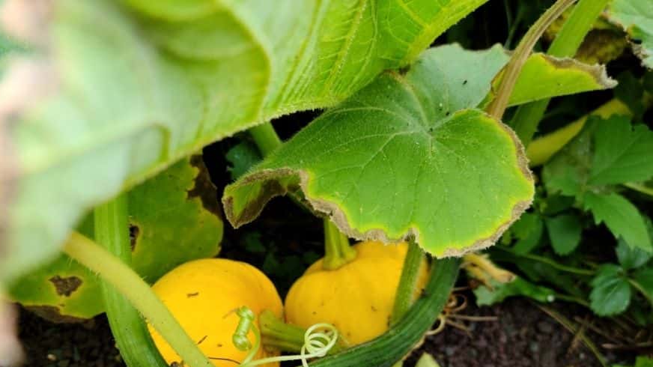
lens-to-large squash leaf at pixel (x=406, y=159) distance (millimeters): 685
depth to the small pumpkin at pixel (x=353, y=292) (millimeters): 867
the point at (x=642, y=14) observed depth (millimeters): 786
farther from viewpoint the point at (x=312, y=186) vs the point at (x=521, y=319): point at (x=521, y=319)
viewer distance to the point at (x=502, y=186) (millimeters): 673
